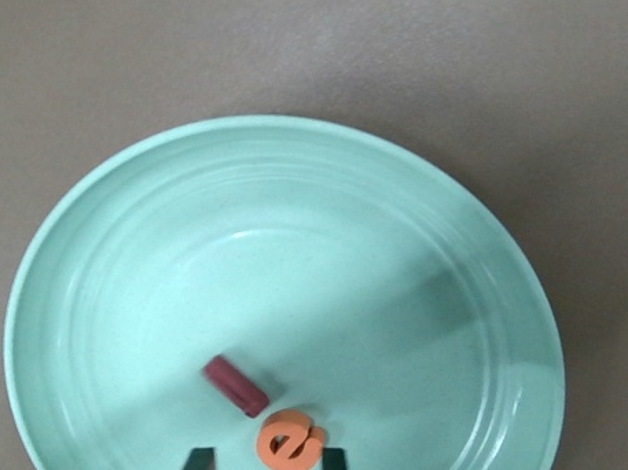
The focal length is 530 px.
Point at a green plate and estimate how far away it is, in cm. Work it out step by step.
Pixel: (118, 256)
Edge pixels: (18, 428), (535, 278)
Size in the image = √((535 − 18)² + (428 − 278)²) = 538 px
Physical size ≈ 19.0 cm
Distance from the camera = focal length × physical size / size in the image = 530 × 19.0 / 538 = 18.7 cm
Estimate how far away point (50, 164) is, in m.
0.196
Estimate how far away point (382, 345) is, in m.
0.196
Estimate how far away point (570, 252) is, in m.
0.183
